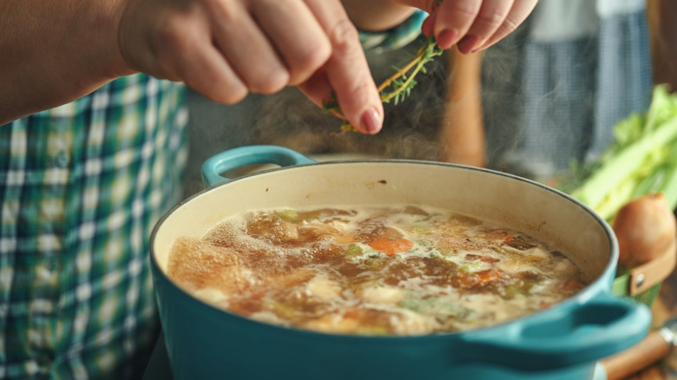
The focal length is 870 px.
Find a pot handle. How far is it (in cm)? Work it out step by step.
Location: (563, 336)
Opposite edges: (466, 355), (650, 317)
Size in pixels = √((650 - 466)² + (355 - 317)²) = 188 px
Actual size ≈ 8.0 cm
Depth = focal length · actual size / size in pixels = 870 · 8.0 / 188 = 37.0 cm
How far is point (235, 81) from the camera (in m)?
0.424
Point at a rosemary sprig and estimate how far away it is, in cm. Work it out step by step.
Location: (394, 81)
Opposite edges: (337, 132), (442, 49)
Size in pixels = √((442 - 337)² + (132 - 49)²) = 134 px
Actual size ≈ 7.7 cm
Depth = focal length · actual size / size in pixels = 870 · 7.7 / 134 = 50.0 cm
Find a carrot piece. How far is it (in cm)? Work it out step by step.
Location: (391, 245)
Opposite edges: (369, 245), (413, 245)
Size in pixels = 413 - 369 = 44 px
Actual size ≈ 2.7 cm
Depth = focal length · actual size / size in pixels = 870 · 2.7 / 44 = 53.4 cm
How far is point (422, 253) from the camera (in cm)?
51.5
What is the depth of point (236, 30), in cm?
41.7
